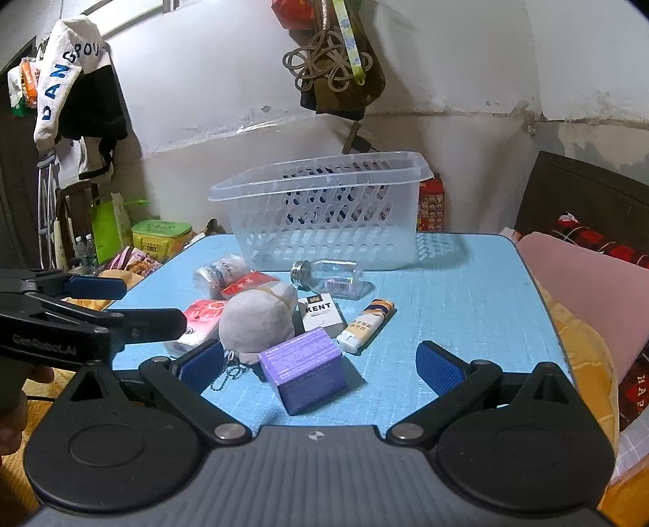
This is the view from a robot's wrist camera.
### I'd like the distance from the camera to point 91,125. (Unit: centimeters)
86.2 centimeters

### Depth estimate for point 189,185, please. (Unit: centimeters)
121.1 centimeters

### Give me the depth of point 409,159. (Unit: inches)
17.1 inches

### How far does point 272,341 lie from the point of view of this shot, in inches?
9.3 inches

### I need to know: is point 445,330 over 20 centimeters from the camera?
yes

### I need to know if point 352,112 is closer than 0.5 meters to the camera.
no

